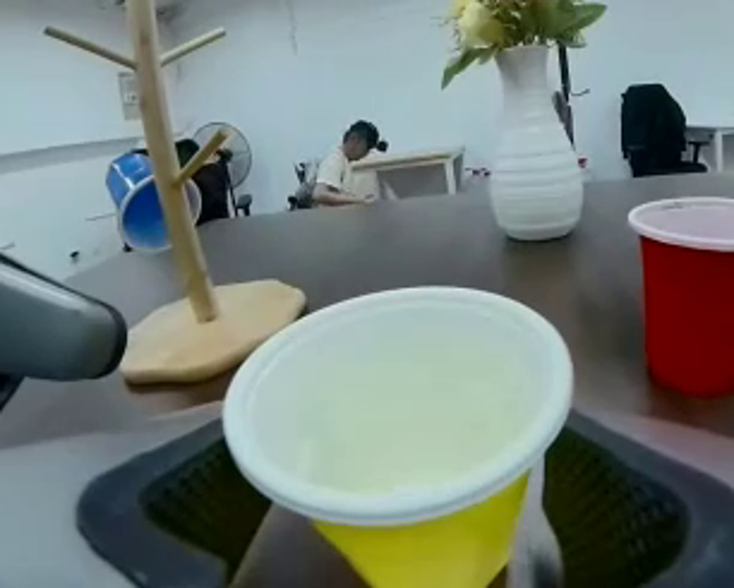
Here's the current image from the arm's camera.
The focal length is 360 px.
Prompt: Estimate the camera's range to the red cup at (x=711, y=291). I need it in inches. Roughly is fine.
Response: 4 in

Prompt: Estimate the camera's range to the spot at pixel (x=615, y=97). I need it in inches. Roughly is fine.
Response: 94 in

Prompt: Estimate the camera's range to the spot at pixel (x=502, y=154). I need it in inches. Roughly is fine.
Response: 13 in

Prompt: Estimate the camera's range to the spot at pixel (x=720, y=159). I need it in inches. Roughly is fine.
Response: 76 in

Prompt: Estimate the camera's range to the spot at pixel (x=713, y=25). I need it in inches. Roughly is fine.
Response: 69 in

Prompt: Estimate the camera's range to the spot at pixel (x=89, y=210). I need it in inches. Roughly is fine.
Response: 126 in

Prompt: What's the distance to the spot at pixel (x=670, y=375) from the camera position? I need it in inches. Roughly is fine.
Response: 5 in

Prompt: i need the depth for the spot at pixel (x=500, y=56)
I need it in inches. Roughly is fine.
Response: 12 in

